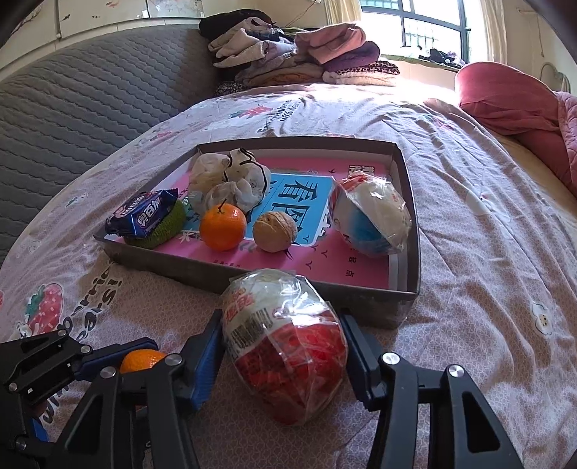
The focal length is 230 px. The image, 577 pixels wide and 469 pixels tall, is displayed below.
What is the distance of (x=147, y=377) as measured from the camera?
62 millimetres

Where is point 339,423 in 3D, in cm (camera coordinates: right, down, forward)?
(2.6, 9.1, 8.4)

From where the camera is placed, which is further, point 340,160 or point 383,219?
point 340,160

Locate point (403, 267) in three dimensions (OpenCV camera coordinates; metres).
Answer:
(0.075, 0.020, 0.138)

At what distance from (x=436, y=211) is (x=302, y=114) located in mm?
382

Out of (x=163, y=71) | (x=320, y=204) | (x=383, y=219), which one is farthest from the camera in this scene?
(x=163, y=71)

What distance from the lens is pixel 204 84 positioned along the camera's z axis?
3.396 ft

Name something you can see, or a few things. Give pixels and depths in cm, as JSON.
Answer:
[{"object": "walnut", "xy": [275, 232], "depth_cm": 16.1}, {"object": "grey cardboard tray", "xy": [413, 231], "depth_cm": 13.9}, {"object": "green scrubber", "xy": [167, 227], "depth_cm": 20.4}, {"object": "stem", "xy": [221, 208], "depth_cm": 17.8}, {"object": "bunched white bag", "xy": [228, 181], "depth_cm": 21.7}, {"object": "blue biscuit packet", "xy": [143, 212], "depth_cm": 18.1}]

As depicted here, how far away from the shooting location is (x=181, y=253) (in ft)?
0.630

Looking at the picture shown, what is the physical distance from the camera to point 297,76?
996 mm

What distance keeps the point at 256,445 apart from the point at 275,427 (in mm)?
15

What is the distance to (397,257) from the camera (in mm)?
151

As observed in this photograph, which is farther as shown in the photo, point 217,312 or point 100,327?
point 100,327

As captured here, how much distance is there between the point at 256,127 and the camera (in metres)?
0.436

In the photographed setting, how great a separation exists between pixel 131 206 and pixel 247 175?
0.122 meters

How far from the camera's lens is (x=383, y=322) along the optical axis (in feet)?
0.395

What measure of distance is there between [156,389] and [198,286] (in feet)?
0.352

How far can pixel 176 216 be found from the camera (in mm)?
213
